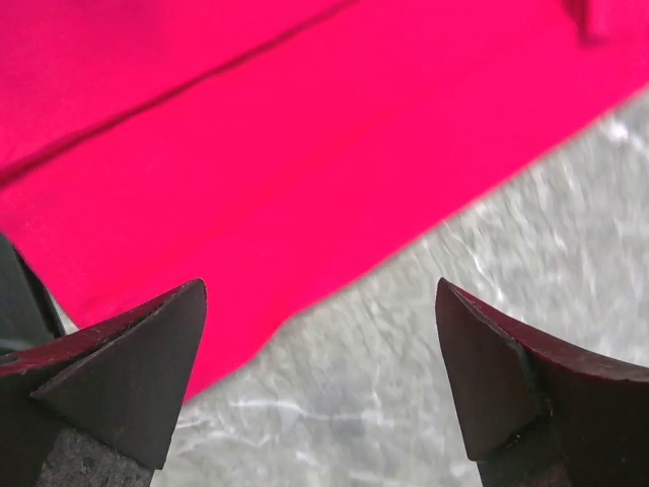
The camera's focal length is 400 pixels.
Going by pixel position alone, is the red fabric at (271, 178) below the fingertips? no
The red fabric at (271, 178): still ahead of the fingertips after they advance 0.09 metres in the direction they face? yes
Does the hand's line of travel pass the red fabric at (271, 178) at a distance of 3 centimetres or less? no
